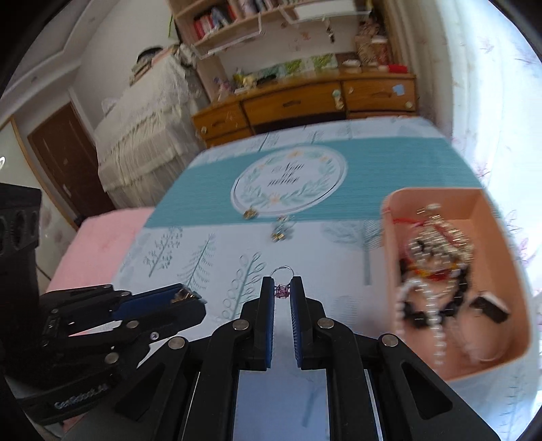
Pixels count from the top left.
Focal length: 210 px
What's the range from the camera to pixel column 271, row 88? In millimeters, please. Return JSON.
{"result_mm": 798}
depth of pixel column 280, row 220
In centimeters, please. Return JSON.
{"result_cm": 27.0}
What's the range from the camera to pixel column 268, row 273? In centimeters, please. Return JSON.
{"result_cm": 22.0}
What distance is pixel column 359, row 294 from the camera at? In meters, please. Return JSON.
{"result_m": 0.173}
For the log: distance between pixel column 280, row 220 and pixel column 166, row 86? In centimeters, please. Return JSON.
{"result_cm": 131.7}
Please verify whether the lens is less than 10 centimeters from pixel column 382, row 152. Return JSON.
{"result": false}
